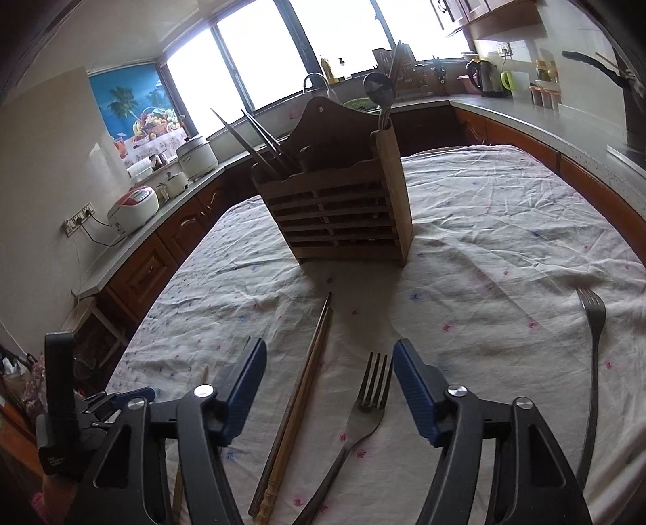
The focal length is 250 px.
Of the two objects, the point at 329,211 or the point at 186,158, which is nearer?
the point at 329,211

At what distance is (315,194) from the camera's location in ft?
0.773

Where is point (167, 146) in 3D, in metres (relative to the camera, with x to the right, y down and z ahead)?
(-1.442, -1.170, 1.657)

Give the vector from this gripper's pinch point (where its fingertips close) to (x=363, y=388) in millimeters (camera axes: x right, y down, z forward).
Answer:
(25, 44, 38)

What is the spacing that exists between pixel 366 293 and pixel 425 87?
1.661 metres

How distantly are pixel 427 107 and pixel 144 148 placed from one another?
81.74 inches

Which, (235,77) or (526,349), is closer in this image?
(526,349)

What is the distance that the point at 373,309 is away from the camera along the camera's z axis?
0.739 feet

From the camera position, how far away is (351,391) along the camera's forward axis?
17.2 cm

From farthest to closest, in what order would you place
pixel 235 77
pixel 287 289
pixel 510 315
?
pixel 235 77 > pixel 287 289 > pixel 510 315

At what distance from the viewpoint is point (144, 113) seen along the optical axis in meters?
1.351

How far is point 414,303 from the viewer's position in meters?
0.213

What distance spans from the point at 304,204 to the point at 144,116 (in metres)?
2.317

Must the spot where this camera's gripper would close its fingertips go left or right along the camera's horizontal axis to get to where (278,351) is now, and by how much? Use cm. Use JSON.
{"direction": "left", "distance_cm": 4.8}

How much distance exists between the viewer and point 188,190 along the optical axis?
126.9 centimetres

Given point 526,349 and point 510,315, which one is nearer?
point 526,349

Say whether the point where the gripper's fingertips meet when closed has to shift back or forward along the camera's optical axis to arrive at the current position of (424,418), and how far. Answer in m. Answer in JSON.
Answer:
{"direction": "back", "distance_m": 0.060}

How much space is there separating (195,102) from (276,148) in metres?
2.460

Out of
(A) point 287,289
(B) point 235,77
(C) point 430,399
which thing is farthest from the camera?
(B) point 235,77

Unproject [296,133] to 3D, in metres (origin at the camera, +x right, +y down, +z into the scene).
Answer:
(-0.038, -0.169, 0.257)

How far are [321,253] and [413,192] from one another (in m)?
0.193

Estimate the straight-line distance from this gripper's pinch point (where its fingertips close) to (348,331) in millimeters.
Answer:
89

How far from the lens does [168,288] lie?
1.417 feet

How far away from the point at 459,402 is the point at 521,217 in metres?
0.285

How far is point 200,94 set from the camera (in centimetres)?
166.9

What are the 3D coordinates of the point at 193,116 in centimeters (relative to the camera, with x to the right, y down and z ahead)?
(-134.5, -161.1, 182.7)

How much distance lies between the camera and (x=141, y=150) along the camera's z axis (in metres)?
1.396
